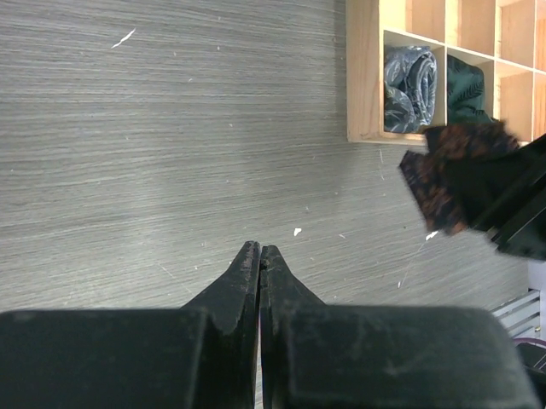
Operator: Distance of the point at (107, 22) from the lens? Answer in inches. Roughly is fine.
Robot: Roughly 11 in.
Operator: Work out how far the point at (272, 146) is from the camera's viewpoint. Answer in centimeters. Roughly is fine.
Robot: Looks like 37 cm.
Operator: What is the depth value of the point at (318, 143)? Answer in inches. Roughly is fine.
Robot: 16 in from the camera.
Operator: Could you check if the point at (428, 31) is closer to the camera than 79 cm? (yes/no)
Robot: yes
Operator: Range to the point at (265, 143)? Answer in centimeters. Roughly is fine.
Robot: Approximately 37 cm.
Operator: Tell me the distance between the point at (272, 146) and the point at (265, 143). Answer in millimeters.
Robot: About 8 mm apart.
